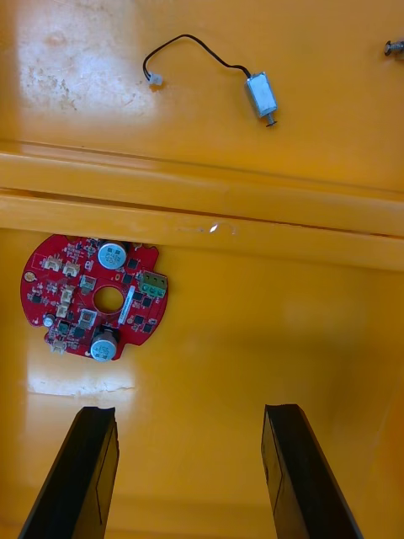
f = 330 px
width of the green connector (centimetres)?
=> About 1.7cm, judging by the image.
